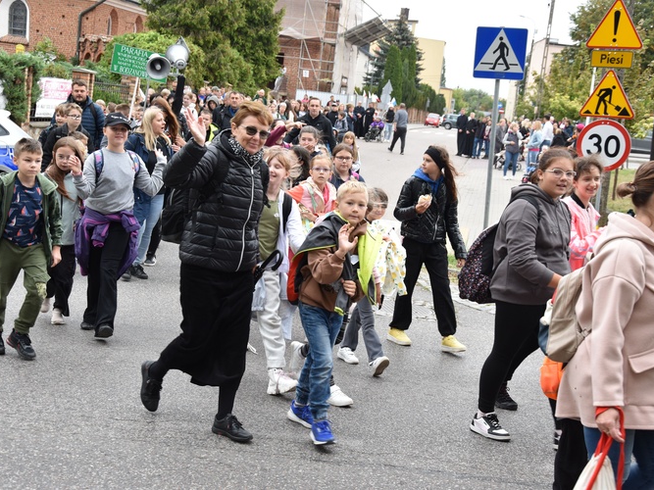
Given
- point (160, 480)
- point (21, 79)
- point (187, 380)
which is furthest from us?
point (21, 79)

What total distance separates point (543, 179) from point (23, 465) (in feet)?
11.8

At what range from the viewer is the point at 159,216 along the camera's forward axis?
10.4 meters

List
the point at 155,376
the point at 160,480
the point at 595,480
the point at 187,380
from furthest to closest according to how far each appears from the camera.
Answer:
1. the point at 187,380
2. the point at 155,376
3. the point at 160,480
4. the point at 595,480

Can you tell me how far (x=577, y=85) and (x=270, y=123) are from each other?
30.7m

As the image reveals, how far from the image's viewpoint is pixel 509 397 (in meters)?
6.66

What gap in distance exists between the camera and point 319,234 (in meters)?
5.61

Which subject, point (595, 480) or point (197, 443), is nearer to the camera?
point (595, 480)

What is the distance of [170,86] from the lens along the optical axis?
27.0 meters

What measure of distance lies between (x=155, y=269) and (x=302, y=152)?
310 centimetres

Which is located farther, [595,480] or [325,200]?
[325,200]

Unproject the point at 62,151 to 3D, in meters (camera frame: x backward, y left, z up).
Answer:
(-7.39, 2.23, 0.79)

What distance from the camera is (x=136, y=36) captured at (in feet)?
109

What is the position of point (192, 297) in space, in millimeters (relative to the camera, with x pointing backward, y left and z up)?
(-5251, 804, -314)

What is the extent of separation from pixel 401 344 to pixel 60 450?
3955 millimetres

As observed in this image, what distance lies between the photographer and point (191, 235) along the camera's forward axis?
523cm

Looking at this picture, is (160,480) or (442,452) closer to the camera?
(160,480)

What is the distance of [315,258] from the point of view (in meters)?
5.58

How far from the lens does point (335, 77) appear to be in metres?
63.1

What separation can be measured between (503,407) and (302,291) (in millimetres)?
1957

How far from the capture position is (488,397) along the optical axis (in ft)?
18.9

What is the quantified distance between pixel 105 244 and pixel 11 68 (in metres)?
15.2

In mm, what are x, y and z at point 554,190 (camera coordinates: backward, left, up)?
(-5674, -1480, 354)
